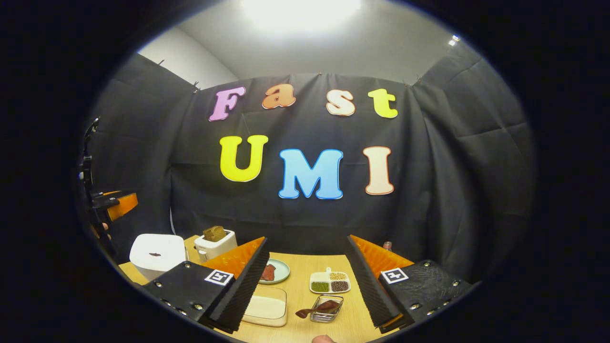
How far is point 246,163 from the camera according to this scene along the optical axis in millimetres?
840

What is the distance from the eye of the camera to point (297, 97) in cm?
88.5

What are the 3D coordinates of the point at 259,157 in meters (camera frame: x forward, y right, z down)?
(0.832, -0.260, -0.108)

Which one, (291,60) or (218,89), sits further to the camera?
(291,60)

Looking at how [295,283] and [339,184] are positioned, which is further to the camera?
[339,184]

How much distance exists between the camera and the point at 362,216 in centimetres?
76.9

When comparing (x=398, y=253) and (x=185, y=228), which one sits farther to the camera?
(x=185, y=228)

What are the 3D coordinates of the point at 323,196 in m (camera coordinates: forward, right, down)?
(0.796, 0.092, 0.129)

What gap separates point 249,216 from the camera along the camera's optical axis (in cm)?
81.0

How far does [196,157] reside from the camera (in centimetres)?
86.0

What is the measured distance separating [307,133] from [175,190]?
1075 millimetres

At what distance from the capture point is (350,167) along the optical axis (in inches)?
31.70

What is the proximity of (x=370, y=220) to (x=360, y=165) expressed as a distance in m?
0.348

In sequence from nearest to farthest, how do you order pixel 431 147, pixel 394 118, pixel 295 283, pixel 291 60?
1. pixel 295 283
2. pixel 431 147
3. pixel 394 118
4. pixel 291 60

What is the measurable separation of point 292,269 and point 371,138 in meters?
0.884

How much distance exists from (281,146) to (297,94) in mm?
426

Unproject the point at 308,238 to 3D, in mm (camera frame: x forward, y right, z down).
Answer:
(775, 15, 401)

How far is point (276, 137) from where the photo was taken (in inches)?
33.50

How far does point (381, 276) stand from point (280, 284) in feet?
1.911

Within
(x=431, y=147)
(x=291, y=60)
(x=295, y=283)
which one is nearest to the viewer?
(x=295, y=283)

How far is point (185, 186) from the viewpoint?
851mm

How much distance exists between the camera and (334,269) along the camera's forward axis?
0.564 m

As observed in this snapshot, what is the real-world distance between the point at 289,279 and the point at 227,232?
377mm
